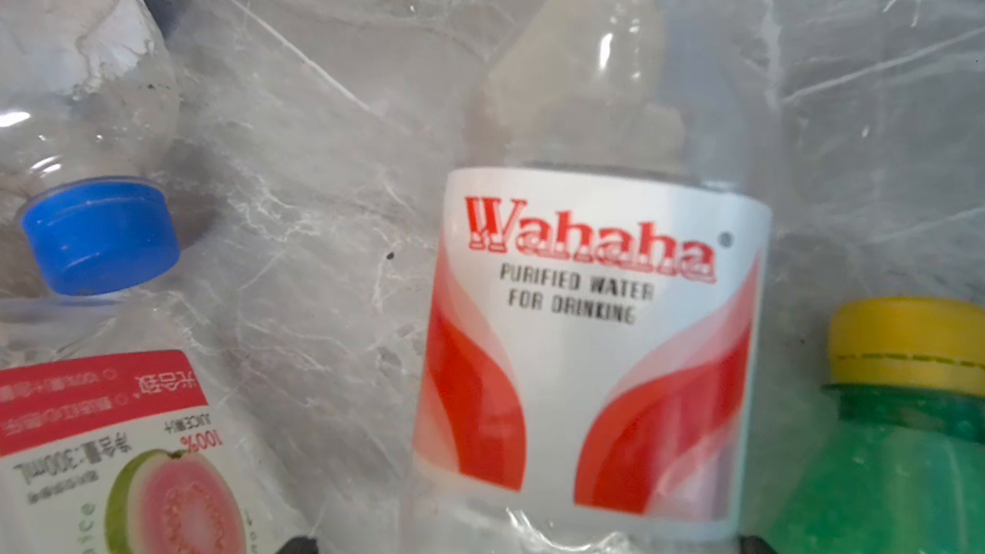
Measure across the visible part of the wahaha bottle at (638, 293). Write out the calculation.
Physical span: about 5.2 cm
Opposite edges: (437, 266), (757, 310)
Span in pixels = sqrt((757 - 437)^2 + (310 - 266)^2) = 323 px
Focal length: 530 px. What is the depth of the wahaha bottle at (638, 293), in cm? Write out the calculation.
Depth = focal length * physical span / span in pixels = 530 * 5.2 / 323 = 8.5 cm
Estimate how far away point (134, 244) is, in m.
0.14
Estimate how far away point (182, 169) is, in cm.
16.9
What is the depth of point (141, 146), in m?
0.15
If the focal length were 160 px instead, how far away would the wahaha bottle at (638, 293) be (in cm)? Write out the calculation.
Depth = focal length * physical span / span in pixels = 160 * 5.2 / 323 = 2.6 cm
